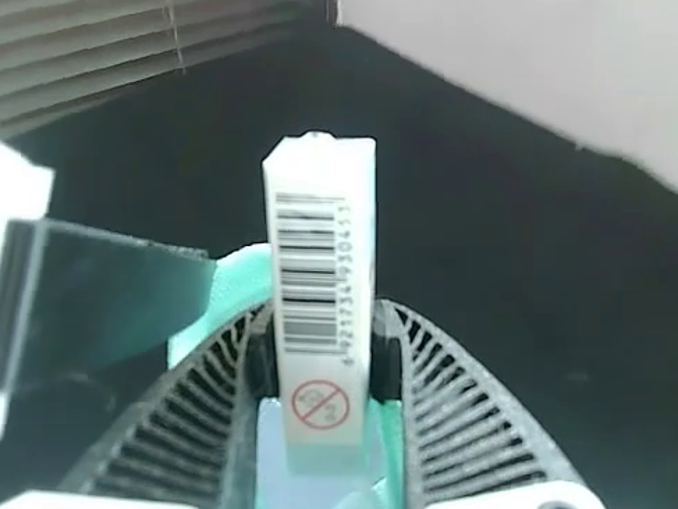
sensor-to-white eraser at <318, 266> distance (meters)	0.110
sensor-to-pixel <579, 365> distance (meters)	0.371
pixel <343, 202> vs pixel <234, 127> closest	pixel <343, 202>
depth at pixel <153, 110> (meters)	0.591
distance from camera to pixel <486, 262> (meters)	0.435
